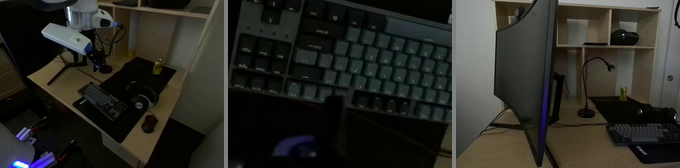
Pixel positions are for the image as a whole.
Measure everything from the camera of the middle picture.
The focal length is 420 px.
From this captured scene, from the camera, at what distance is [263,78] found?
51.1cm

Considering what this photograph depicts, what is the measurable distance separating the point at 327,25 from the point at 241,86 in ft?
0.418

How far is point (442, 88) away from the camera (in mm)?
542

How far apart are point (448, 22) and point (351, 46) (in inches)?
5.17

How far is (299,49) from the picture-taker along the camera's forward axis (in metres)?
0.500

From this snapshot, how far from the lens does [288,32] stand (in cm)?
49.1

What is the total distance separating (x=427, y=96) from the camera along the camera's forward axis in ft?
1.786

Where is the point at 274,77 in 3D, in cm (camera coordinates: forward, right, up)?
(51.3, -7.7, 0.8)

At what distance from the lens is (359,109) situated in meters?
0.547

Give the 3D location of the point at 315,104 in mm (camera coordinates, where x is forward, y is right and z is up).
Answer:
(554, -31, -26)

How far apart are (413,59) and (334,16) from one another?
11.5 centimetres

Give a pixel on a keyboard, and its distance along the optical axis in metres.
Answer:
[371,55], 0.514 metres

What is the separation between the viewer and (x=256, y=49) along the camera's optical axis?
496mm

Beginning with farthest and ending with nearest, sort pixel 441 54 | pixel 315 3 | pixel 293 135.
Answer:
pixel 293 135
pixel 441 54
pixel 315 3

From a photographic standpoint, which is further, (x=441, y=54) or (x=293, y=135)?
(x=293, y=135)

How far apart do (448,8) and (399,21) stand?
0.227 ft

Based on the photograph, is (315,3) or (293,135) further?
(293,135)

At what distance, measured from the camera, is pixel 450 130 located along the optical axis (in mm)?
610
